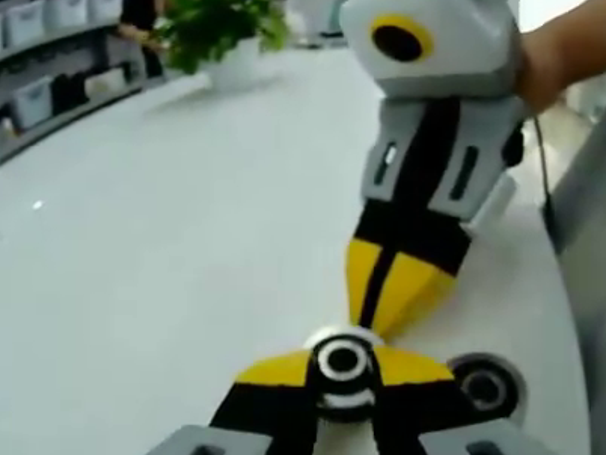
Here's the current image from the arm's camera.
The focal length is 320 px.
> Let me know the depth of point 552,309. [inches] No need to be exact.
Approximately 5 inches.
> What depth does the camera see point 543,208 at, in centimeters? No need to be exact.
Approximately 22 centimeters.
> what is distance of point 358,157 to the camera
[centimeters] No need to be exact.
The depth is 33 centimeters.
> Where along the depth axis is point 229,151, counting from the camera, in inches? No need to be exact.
It's 15 inches away.
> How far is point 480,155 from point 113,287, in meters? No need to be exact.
Estimated: 0.24 meters.
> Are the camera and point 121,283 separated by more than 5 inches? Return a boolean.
true
